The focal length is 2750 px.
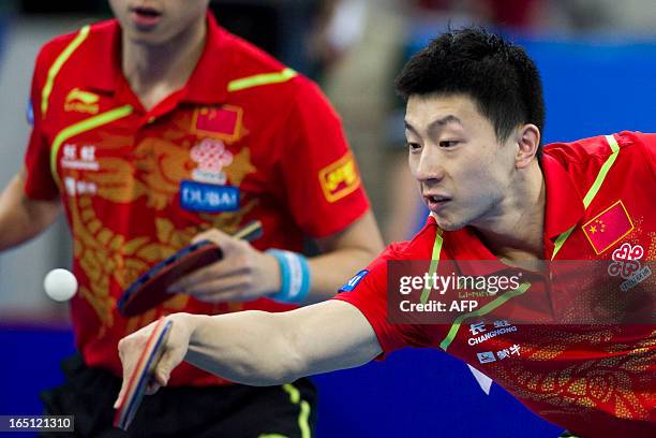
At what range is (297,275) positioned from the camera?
24.8 ft

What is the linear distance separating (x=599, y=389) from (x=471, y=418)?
1.73m

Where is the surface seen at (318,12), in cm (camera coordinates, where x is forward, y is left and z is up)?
(1252, 4, 94)

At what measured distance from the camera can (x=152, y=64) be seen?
8109mm

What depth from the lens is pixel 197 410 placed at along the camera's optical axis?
25.1 feet

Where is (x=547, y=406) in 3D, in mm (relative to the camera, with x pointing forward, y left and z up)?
(6977, -556, -474)

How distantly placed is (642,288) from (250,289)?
1.12m

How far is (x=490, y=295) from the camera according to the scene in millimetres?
6738

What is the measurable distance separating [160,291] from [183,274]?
0.32ft

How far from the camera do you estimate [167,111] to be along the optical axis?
26.0ft

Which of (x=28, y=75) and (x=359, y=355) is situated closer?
(x=359, y=355)

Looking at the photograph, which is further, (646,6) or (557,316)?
(646,6)

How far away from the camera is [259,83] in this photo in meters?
7.98

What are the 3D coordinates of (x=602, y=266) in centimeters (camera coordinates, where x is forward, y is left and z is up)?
(670, -67, -12)

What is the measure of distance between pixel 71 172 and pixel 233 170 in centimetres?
52

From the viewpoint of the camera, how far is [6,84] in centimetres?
1351

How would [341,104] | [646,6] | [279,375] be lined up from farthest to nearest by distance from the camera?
[646,6] → [341,104] → [279,375]

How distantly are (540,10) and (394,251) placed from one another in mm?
8261

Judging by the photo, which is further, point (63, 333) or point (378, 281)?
point (63, 333)

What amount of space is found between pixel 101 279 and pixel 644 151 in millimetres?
1946

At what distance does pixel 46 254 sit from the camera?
1309 cm

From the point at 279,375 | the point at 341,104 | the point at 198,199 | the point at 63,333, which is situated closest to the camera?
the point at 279,375

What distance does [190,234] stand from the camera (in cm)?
787
